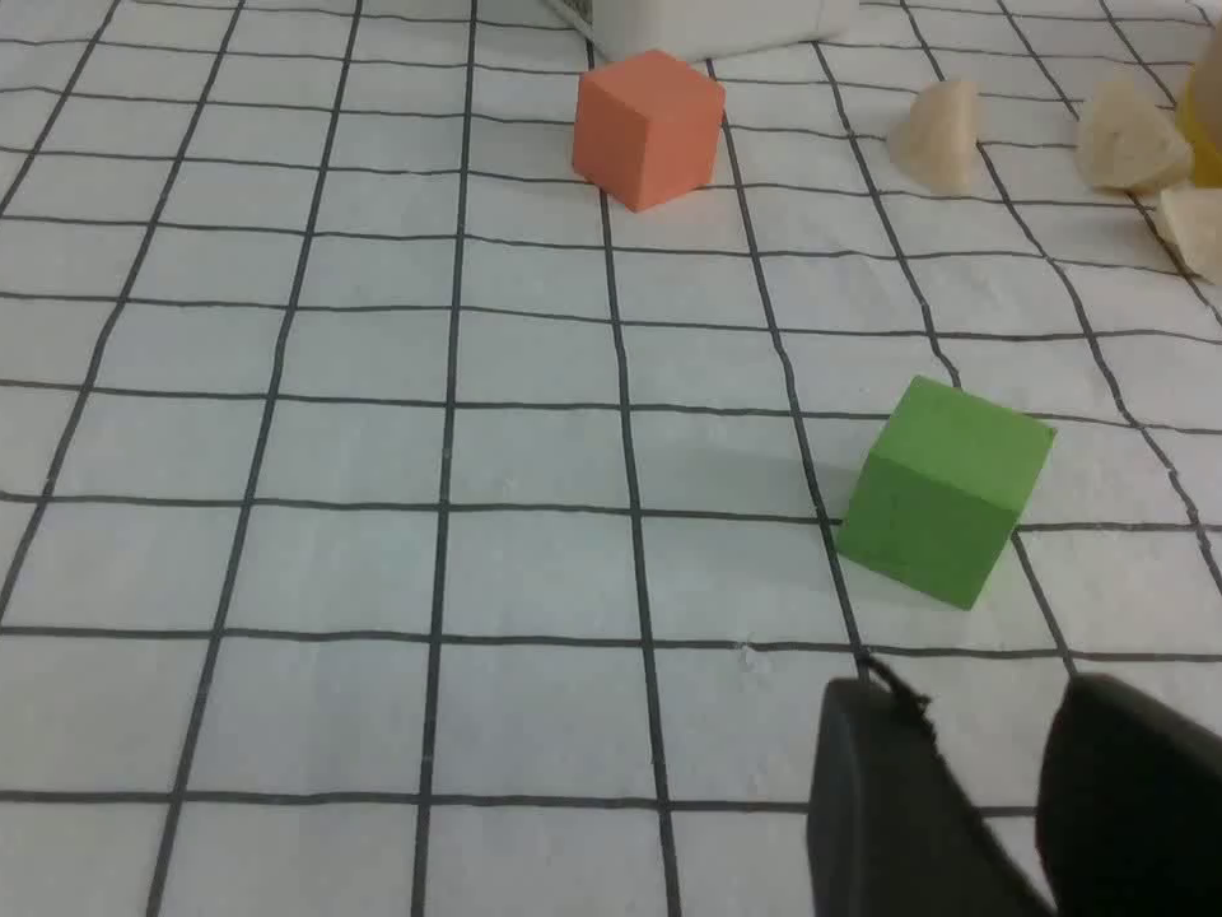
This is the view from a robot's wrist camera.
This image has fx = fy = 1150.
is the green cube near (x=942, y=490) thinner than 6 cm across yep
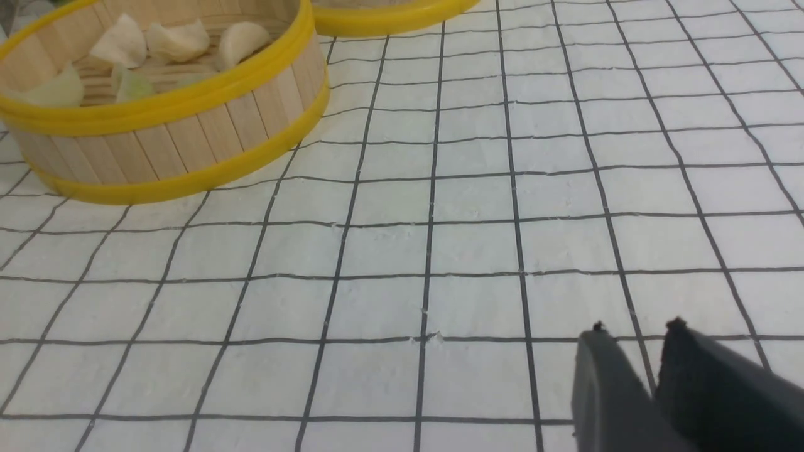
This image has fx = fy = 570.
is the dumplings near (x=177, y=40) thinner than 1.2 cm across nope
